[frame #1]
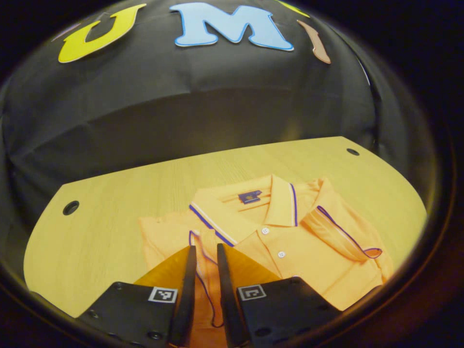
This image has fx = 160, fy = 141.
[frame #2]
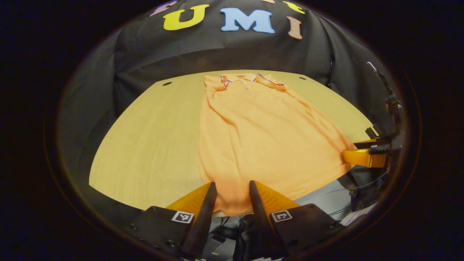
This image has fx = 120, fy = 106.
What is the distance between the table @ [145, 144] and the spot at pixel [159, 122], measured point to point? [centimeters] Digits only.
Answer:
8.5
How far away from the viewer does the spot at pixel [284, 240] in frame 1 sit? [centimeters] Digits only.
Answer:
17.7
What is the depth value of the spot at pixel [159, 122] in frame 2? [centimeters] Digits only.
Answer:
25.4
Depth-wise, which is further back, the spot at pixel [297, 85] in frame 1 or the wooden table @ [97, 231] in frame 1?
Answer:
spot at pixel [297, 85] in frame 1
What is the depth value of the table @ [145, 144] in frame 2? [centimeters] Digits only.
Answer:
19.4
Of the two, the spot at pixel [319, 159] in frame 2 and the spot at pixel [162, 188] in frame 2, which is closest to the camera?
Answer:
spot at pixel [162, 188] in frame 2
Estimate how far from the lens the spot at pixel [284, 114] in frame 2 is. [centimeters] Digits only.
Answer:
26.6
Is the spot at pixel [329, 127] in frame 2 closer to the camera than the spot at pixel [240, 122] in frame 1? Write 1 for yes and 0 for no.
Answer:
1
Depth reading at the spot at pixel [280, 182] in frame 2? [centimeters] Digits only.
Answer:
14.5
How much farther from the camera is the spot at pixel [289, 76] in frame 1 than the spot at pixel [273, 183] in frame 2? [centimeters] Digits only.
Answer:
23.1
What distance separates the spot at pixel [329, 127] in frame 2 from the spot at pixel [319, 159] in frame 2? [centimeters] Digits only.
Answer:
12.2
